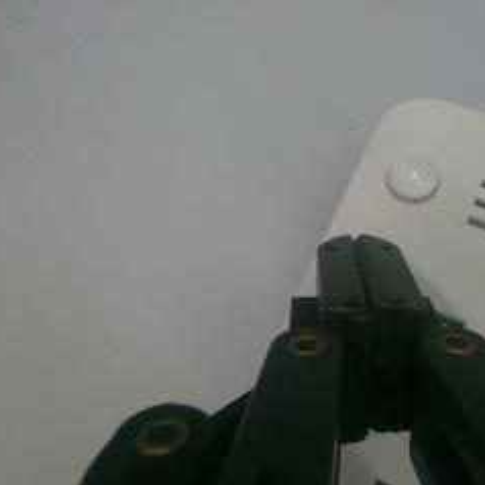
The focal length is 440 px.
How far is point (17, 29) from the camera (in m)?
0.209
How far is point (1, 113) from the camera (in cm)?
19.0
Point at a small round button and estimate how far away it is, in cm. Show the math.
Location: (412, 178)
Edge pixels: (388, 179), (439, 179)
Size in pixels = 439 - 388 = 51 px
Real size ≈ 1.4 cm
Distance = focal length * real size / size in pixels = 440 * 1.4 / 51 = 12.1 cm
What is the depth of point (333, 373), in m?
0.064
